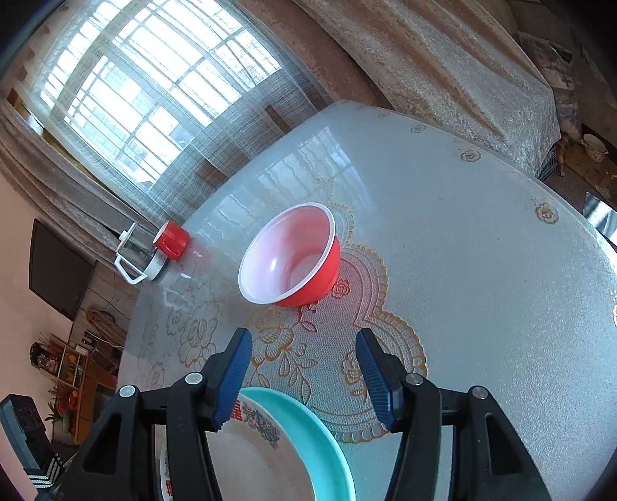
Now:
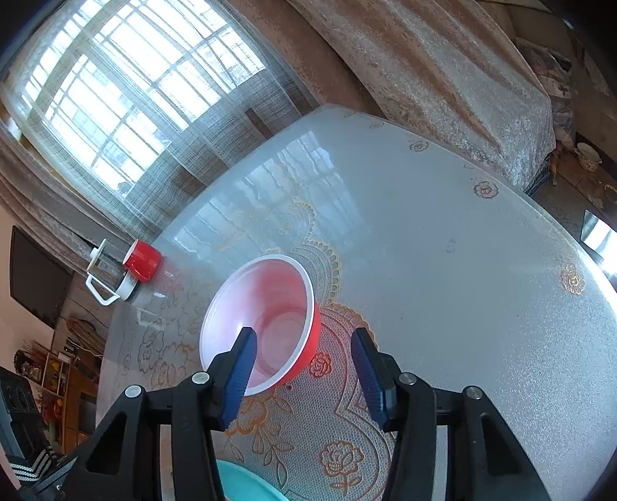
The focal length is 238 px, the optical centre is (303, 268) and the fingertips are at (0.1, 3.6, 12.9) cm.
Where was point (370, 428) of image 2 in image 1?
[384, 333]
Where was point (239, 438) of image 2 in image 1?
[266, 366]
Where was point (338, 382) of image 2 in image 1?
[355, 299]
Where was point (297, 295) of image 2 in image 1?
[322, 236]
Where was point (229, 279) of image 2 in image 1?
[265, 227]
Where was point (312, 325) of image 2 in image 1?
[332, 248]
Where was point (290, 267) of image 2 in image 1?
[318, 211]
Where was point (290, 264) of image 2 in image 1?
[318, 208]
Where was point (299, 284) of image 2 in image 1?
[325, 225]
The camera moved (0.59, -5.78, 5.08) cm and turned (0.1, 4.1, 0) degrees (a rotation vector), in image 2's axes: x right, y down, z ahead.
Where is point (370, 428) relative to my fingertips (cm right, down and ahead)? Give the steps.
In image 1: (384, 333)
Lens distortion: too large to triangulate
Depth ≈ 13.2 cm
Right of the camera ≈ 4.6 cm
Down from the camera ≈ 11.0 cm
From the fingertips = (right, down, depth) − fingertips = (4.6, 11.0, 13.2) − (0.1, 3.6, 12.9) = (4.5, 7.4, 0.3) cm
Would the fingertips close on that exact spot? no
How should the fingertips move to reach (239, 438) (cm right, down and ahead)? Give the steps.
In image 1: (266, 366)
Lens distortion: too large to triangulate
Depth ≈ 17.4 cm
Right of the camera ≈ -6.0 cm
Down from the camera ≈ 15.9 cm
From the fingertips = (right, down, depth) − fingertips = (-6.0, 15.9, 17.4) − (0.1, 3.6, 12.9) = (-6.1, 12.3, 4.5) cm
Would the fingertips close on that exact spot? no
